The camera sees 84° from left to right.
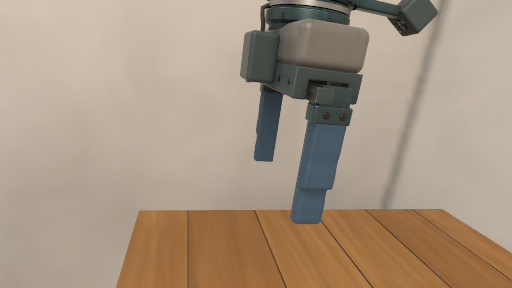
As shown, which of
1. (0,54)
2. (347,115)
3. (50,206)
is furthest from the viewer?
(50,206)

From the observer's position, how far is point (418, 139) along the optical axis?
103.5 centimetres

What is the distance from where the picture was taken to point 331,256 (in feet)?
1.54

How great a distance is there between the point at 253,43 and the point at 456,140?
0.94 m

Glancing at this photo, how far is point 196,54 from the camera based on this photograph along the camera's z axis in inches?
33.14

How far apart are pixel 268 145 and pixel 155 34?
655 millimetres

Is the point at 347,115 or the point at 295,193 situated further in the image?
the point at 295,193

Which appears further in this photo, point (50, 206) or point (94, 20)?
point (50, 206)

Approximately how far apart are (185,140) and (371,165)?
709mm

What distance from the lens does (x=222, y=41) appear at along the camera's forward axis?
0.85m

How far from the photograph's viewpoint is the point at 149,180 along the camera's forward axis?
929 mm

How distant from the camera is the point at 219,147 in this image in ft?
3.11

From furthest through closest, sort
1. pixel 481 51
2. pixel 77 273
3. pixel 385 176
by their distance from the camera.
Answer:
pixel 385 176, pixel 77 273, pixel 481 51

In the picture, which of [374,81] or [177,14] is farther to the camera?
[374,81]

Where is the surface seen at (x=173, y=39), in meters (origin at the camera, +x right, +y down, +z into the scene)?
(-0.236, -0.299, 0.816)

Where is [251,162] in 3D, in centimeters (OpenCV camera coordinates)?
(-1.6, 6.4, 99.0)

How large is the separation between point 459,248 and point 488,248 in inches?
2.65

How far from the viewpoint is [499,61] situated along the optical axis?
2.563 ft

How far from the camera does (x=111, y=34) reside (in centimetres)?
77.8

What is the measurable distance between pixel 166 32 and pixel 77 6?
22.5 centimetres

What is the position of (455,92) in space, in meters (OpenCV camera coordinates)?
(0.632, -0.163, 0.903)

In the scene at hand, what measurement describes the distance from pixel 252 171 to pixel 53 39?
27.10 inches

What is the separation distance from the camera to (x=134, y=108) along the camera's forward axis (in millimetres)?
850
